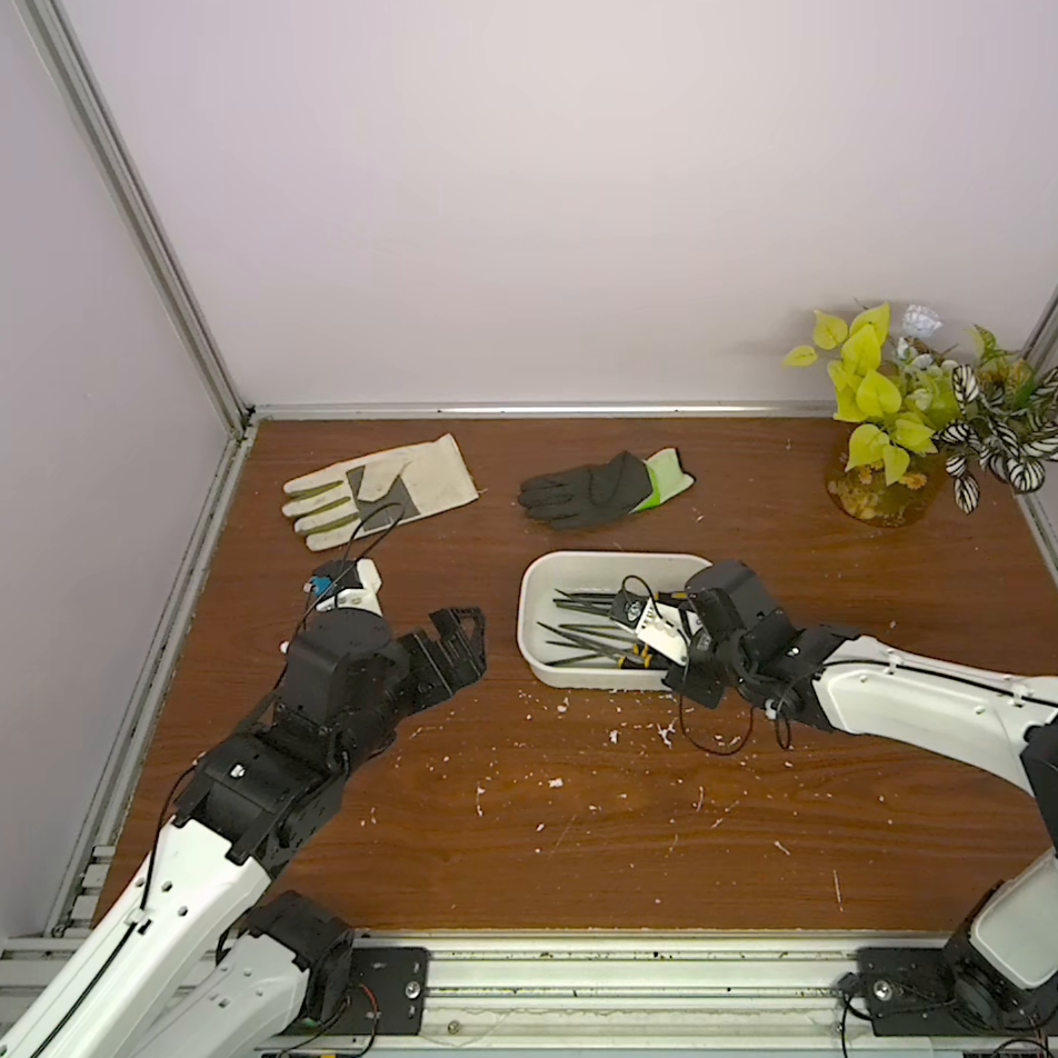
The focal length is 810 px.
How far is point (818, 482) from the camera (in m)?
1.16
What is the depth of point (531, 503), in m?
1.11
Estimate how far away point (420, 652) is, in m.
0.66
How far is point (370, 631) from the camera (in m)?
0.58
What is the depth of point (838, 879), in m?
0.82
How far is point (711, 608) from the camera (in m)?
0.71
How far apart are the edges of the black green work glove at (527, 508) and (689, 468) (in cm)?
24.4
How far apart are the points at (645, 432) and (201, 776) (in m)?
0.82
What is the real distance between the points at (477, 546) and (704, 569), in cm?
43.0
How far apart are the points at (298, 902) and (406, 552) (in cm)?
48.3
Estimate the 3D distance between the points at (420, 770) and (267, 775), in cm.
38.7
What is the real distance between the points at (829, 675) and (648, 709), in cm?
34.9
